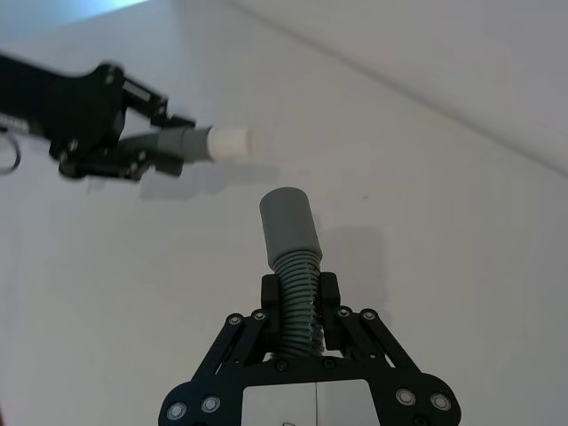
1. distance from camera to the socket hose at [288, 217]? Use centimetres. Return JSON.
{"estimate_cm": 17.8}
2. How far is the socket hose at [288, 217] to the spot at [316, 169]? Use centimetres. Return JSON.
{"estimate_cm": 19.8}
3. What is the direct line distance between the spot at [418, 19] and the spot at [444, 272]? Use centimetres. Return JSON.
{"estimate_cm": 27.3}
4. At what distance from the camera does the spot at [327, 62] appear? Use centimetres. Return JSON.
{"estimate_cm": 47.8}
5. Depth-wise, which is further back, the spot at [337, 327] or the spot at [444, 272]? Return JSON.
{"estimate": "spot at [444, 272]"}
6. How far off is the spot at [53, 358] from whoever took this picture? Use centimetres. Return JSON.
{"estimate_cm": 28.9}
